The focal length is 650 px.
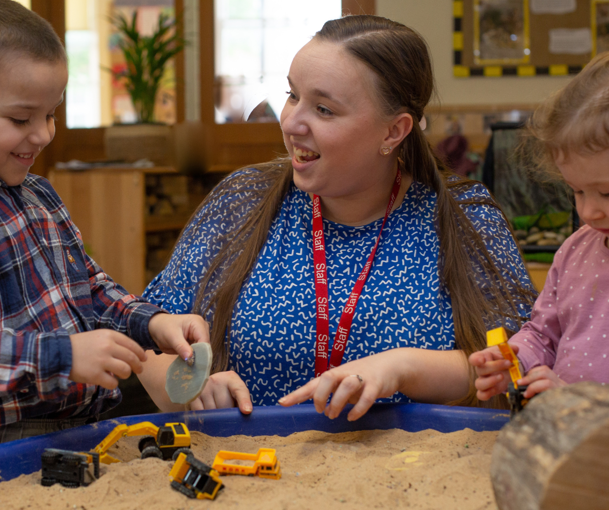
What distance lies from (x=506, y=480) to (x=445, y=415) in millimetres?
364

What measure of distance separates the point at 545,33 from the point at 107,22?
11.5 ft

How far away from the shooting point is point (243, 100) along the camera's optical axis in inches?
166

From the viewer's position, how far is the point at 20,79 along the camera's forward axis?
86 cm

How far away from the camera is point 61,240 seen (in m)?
1.04

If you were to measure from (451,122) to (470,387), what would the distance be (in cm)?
262

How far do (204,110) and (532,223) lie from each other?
95.4 inches

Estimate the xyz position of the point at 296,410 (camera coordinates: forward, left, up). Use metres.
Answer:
(0.96, 0.01, -0.23)

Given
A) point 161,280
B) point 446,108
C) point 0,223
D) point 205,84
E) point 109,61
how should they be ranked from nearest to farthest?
point 0,223
point 161,280
point 446,108
point 205,84
point 109,61

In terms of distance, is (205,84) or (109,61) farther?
(109,61)

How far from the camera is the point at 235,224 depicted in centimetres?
134

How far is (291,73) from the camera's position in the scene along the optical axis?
118cm

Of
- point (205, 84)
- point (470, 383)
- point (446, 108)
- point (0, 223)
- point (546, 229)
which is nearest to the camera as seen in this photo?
point (0, 223)

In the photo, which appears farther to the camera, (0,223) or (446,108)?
(446,108)

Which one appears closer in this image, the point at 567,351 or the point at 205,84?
the point at 567,351

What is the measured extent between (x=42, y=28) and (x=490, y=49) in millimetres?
3009

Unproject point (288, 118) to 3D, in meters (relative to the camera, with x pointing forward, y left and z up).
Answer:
(1.17, 0.03, 0.25)

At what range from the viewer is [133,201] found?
3424 mm

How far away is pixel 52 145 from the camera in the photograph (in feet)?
14.2

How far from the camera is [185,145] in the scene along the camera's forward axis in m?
3.54

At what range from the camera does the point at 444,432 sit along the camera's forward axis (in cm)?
94

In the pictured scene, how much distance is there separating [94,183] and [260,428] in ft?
9.26

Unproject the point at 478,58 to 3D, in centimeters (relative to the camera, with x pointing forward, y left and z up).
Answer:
(349, -93, 105)
